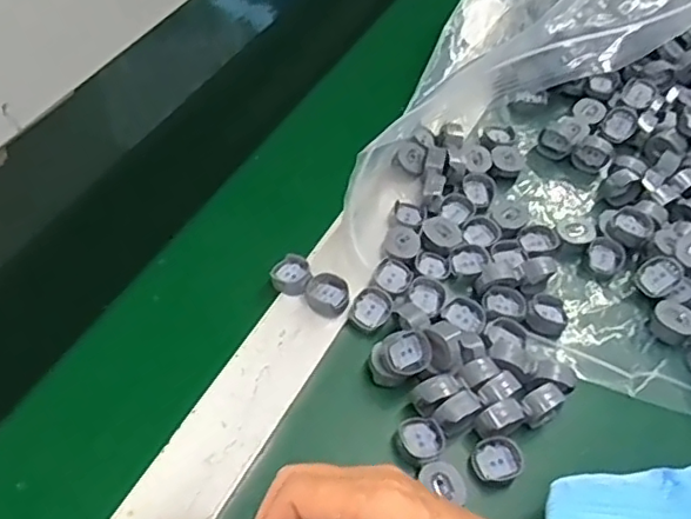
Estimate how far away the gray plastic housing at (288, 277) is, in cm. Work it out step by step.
Opposite edges: (269, 274), (312, 275)
Physical span ~ 3.0 cm
Apparent span = sqrt((312 - 269)**2 + (275 - 274)**2) = 43 px
Focal length ~ 680 px
Distance from the camera = focal length * physical span / apparent span = 680 * 3.0 / 43 = 47.4 cm
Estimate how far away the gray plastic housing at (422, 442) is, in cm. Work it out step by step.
Opposite edges: (393, 442), (445, 442)
Physical span ~ 3.2 cm
Apparent span = 445 - 393 = 52 px
Distance from the camera = focal length * physical span / apparent span = 680 * 3.2 / 52 = 41.8 cm
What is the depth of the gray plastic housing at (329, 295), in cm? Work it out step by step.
Opposite edges: (303, 295), (349, 296)
Physical span ~ 3.2 cm
Apparent span = sqrt((349 - 303)**2 + (296 - 295)**2) = 46 px
Distance from the camera = focal length * physical span / apparent span = 680 * 3.2 / 46 = 47.3 cm
